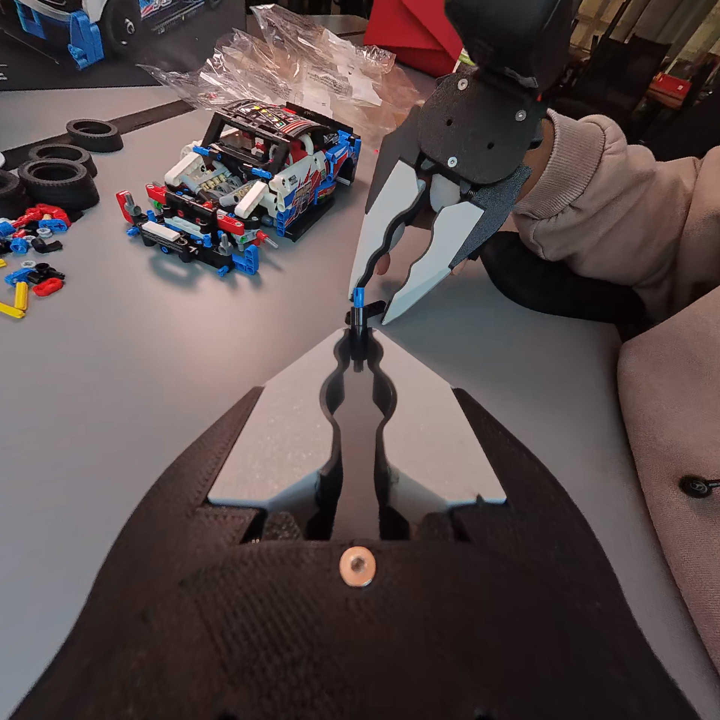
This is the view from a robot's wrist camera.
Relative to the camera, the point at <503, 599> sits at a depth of 5 cm.
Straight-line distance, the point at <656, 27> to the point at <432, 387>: 634 cm.
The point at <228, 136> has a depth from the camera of 29 cm.
